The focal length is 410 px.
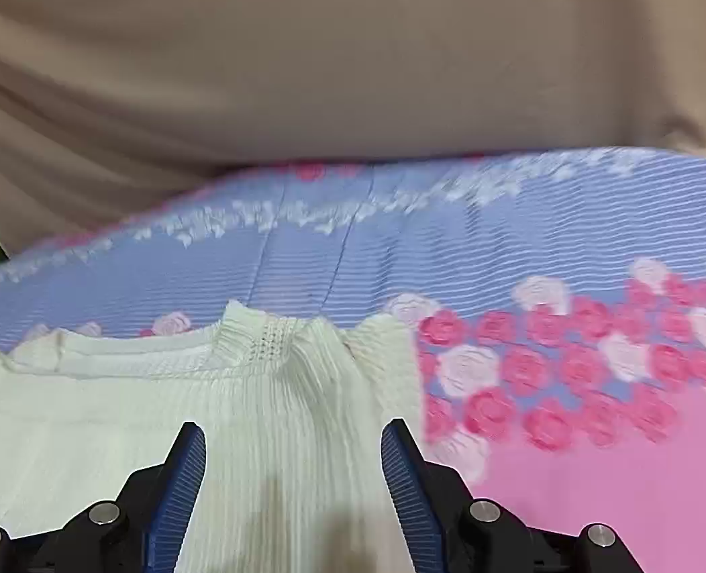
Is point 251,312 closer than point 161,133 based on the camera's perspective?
Yes

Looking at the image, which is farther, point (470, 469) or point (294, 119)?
point (294, 119)

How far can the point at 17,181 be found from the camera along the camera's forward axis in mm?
500

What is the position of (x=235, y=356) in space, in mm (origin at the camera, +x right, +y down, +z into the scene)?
(-73, 43, 248)

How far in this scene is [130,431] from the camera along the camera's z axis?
20.2 centimetres

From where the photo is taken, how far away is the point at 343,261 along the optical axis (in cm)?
33.1

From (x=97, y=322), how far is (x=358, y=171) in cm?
31.7

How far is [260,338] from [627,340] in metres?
0.238

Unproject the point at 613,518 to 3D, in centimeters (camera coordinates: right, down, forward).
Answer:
(13.2, 10.5, 14.9)

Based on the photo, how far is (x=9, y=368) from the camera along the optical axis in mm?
267

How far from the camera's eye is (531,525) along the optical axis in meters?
0.159

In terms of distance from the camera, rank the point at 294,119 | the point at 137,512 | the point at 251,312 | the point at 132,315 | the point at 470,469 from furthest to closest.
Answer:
the point at 294,119 > the point at 132,315 > the point at 251,312 > the point at 470,469 > the point at 137,512

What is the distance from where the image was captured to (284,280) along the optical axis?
329 millimetres

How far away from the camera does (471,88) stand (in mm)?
365

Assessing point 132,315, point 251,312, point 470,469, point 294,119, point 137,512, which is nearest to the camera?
point 137,512

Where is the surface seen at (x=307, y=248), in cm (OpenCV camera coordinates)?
(-3.9, -3.3, 35.3)

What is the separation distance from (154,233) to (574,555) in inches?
17.55

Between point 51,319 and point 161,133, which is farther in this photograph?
point 161,133

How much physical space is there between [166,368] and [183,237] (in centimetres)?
18.2

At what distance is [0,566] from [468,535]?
93 mm

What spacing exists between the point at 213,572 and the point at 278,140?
1.364 ft

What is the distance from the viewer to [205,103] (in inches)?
15.41

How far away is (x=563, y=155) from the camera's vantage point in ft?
1.136
